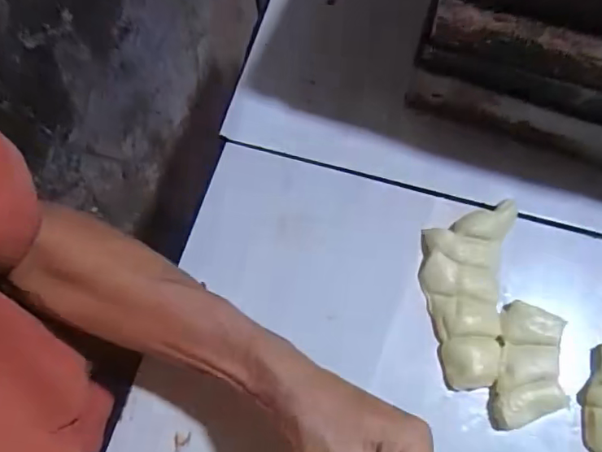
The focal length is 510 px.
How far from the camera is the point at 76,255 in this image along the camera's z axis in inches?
13.06

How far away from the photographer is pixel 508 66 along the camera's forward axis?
41.6 centimetres

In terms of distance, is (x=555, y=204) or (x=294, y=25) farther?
(x=294, y=25)

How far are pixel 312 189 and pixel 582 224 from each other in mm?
255

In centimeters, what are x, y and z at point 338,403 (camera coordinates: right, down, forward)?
(2.2, 10.2, 28.2)

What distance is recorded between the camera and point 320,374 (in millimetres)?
297

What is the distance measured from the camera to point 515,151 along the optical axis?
51.3 cm

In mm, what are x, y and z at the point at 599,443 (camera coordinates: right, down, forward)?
(239, 175, 384)

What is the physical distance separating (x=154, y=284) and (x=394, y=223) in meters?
0.235

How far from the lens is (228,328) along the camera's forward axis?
0.315 m

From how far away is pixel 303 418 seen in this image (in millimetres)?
277

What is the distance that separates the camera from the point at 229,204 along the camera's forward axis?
0.492 metres

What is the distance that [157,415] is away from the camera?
0.412 metres

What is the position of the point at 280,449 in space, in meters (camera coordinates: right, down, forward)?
(-0.019, 0.206, 0.451)

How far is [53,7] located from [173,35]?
1.255 ft

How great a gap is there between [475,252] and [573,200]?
12.1 centimetres

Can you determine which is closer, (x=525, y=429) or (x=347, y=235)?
(x=525, y=429)

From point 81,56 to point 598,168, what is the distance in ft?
2.465

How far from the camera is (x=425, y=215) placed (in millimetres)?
474

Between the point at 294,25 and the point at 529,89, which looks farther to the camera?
the point at 294,25

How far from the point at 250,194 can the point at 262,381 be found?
0.235 metres

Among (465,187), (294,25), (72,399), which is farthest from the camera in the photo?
(294,25)

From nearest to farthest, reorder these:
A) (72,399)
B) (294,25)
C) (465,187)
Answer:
1. (72,399)
2. (465,187)
3. (294,25)
